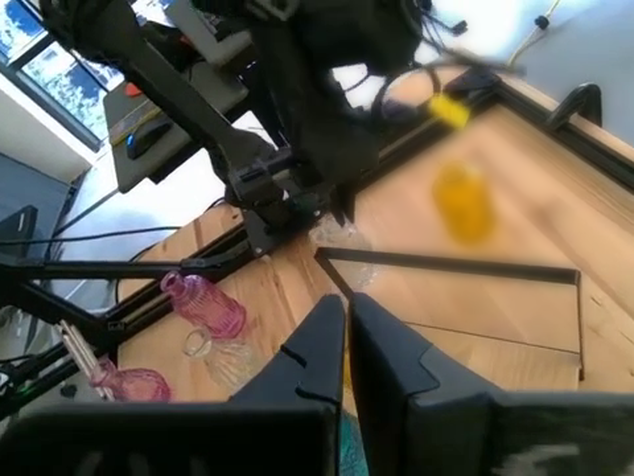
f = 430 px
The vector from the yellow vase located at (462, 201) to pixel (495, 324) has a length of 13.4 cm.
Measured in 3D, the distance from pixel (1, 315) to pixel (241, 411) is 221.8 cm.
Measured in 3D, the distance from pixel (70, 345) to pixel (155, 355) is 12.8 cm.
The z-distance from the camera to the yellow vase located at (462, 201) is 47.2 cm.
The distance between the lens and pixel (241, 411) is 3.5 cm.
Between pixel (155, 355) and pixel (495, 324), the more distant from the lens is pixel (155, 355).
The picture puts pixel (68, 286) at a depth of 66.8 cm.
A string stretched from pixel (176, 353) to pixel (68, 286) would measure 20.8 cm.
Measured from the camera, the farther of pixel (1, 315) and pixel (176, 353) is pixel (1, 315).
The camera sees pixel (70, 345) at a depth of 64.7 cm.
